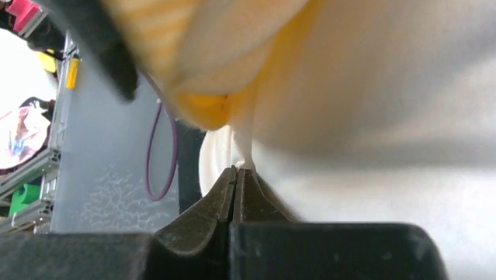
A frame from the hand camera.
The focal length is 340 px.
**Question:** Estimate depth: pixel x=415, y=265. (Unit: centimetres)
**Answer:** 3.1 centimetres

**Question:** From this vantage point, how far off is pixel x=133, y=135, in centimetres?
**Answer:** 61.1 centimetres

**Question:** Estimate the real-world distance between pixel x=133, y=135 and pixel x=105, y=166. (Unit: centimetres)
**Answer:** 8.9 centimetres

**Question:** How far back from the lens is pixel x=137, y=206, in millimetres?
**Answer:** 542 millimetres

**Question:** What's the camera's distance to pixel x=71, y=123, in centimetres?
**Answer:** 79.0 centimetres

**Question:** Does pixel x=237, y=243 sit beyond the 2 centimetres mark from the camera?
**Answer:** yes

